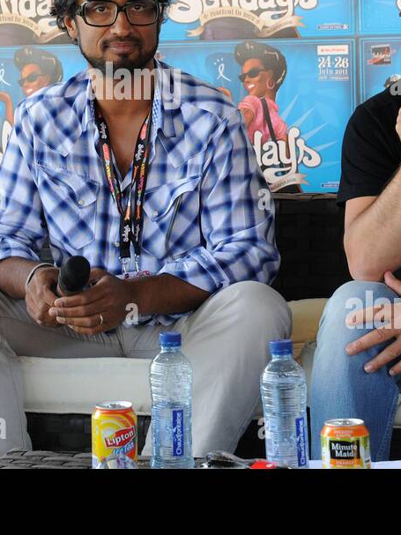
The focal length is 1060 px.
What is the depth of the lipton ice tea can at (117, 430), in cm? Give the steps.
Edges: (114, 401), (114, 468)
True size ~ 9.7 cm
Size in pixels = 468 - 401 = 67 px
Distance = focal length * true size / size in pixels = 1060 * 9.7 / 67 = 153.5 cm
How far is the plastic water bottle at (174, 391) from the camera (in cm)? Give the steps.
Edges: (168, 331), (171, 468)
True size ~ 21.1 cm
Size in pixels = sqrt((171 - 168)**2 + (468 - 331)**2) = 137 px
Distance = focal length * true size / size in pixels = 1060 * 21.1 / 137 = 163.3 cm
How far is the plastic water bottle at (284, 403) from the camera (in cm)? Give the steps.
Edges: (282, 339), (285, 467)
True size ~ 21.4 cm
Size in pixels = sqrt((285 - 282)**2 + (467 - 339)**2) = 128 px
Distance = focal length * true size / size in pixels = 1060 * 21.4 / 128 = 177.2 cm
